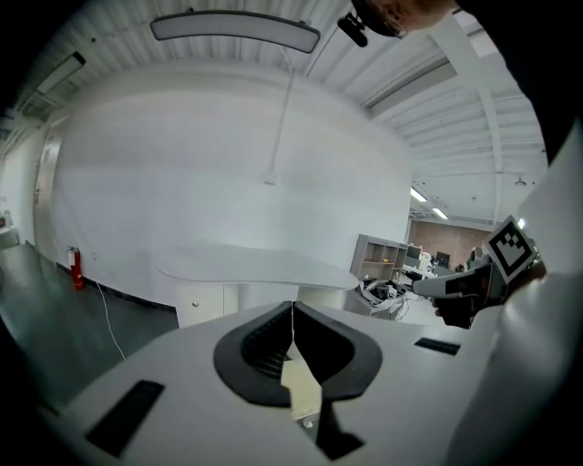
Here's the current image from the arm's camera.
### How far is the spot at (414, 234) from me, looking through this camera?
Roughly 4762 millimeters.

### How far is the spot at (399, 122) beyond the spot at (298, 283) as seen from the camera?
Roughly 579 millimeters.

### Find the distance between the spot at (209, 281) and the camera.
Roughly 478 millimeters.

